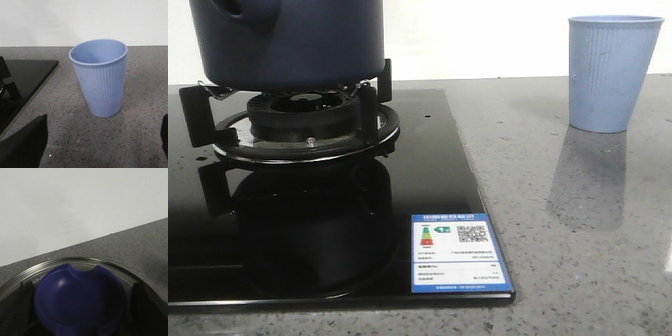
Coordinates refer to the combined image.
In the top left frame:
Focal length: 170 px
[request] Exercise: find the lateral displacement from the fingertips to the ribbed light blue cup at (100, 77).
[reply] left 0.007 metres
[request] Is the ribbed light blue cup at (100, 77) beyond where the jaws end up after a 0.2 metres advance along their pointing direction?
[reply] nope
